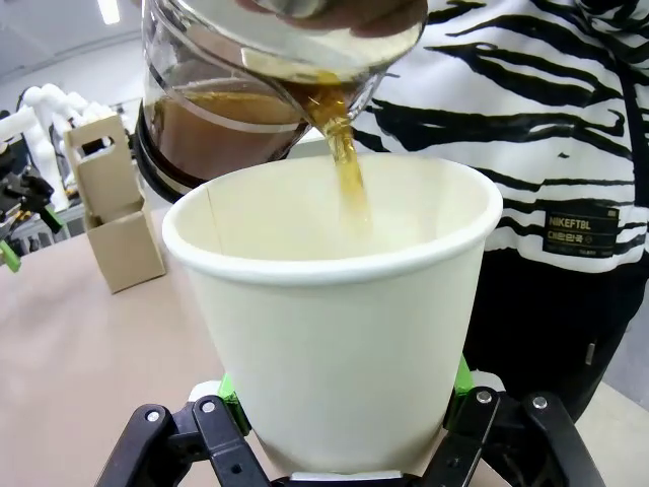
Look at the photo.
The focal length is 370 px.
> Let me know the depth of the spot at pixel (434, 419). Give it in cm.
9.0 centimeters
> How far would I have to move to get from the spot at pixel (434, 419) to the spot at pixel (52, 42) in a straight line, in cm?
613.5 centimeters
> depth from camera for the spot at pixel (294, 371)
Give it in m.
0.070 meters
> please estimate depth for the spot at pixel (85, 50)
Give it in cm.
430.7 centimeters
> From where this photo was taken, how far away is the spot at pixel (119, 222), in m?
0.411 meters
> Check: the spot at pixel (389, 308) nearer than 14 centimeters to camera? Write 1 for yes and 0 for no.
1
